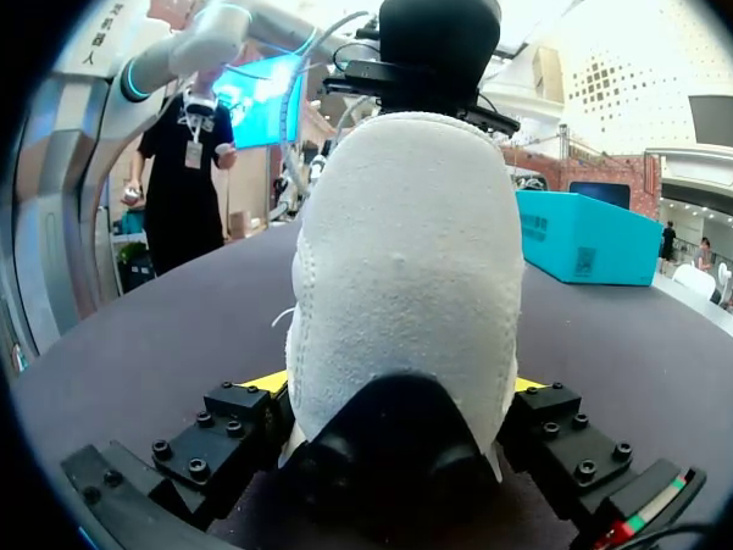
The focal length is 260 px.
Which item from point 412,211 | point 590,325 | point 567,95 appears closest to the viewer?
point 412,211

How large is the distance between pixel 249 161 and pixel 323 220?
426.7 cm

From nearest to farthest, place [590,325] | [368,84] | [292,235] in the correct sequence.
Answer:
[368,84]
[590,325]
[292,235]

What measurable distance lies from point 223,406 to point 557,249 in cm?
44.8

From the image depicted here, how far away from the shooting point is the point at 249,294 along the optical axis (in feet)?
0.882

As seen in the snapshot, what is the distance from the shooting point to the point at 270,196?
421.8 centimetres

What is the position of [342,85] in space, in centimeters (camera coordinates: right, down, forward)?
(-2.0, -12.8, 14.0)

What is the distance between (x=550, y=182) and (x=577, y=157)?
1.013m

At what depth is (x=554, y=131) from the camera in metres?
4.355

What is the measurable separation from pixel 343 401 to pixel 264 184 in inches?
175.61

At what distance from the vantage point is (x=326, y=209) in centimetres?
6.2

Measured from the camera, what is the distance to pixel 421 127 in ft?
0.197

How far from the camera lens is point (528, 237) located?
42.2 cm

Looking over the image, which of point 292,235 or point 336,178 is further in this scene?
point 292,235

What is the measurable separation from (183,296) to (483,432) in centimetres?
32.5

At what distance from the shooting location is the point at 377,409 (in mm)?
53

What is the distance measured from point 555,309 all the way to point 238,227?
2609 mm

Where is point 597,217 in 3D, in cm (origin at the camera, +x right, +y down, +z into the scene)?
(35.1, -9.2, 26.9)

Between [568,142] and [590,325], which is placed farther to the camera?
[568,142]

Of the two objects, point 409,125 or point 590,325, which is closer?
point 409,125

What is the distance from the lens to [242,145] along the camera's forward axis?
1.337 metres

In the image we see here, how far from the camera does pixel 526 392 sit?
0.235 ft

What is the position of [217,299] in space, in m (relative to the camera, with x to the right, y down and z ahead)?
(-0.168, 0.026, 0.254)
